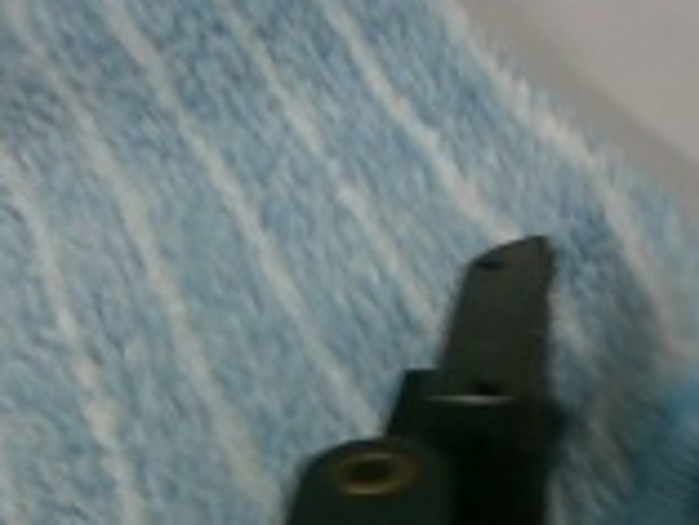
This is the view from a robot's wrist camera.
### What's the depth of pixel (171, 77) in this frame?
0.156 meters

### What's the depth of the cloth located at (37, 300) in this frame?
0.128 meters

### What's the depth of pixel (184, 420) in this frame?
0.107 meters

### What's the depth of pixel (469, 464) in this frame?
0.071 meters

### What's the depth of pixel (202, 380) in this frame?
0.109 meters

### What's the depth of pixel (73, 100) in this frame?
0.160 meters

